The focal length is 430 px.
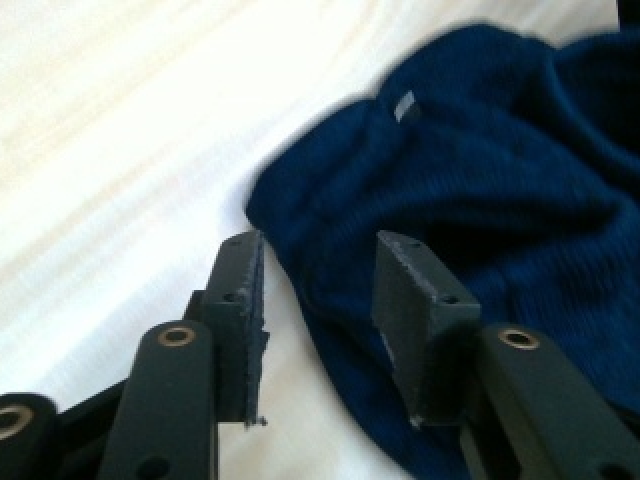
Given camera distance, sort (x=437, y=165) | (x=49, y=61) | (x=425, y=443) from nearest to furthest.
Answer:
(x=425, y=443) → (x=437, y=165) → (x=49, y=61)

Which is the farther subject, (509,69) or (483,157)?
(509,69)

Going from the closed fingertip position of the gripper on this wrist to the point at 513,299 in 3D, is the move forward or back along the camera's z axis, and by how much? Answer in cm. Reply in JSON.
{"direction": "forward", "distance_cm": 2.5}

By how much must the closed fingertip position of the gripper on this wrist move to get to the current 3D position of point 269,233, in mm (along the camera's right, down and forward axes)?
(-20, -9, 56)

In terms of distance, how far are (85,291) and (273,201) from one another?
0.08m

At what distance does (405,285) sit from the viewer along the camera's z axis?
89 millimetres

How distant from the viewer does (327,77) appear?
0.21 m

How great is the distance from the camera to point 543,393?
0.06 meters

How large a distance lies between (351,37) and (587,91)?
0.11m

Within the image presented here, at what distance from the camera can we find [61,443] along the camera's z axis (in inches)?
2.25

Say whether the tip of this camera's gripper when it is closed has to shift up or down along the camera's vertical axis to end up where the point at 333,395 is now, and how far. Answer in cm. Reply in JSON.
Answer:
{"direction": "down", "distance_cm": 5.0}

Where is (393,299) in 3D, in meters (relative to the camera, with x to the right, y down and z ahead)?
(0.016, 0.013, 0.095)

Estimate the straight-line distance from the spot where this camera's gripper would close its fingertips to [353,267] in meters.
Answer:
0.05

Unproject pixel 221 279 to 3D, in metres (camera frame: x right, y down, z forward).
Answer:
(-0.020, 0.008, 0.084)

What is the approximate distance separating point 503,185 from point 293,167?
77mm

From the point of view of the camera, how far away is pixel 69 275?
0.16 meters

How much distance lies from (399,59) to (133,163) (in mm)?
141

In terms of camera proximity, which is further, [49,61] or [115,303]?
[49,61]

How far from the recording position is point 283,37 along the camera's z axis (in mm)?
219

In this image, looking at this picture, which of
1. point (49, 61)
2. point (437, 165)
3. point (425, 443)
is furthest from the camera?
point (49, 61)

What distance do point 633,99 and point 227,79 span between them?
0.567 feet

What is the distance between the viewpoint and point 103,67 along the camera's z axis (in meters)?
0.20

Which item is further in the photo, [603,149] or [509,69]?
[509,69]

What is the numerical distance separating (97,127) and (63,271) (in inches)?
2.65

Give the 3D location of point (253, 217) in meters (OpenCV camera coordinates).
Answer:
(-0.027, -0.009, 0.174)

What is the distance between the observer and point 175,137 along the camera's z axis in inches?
7.40

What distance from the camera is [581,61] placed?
7.21 inches
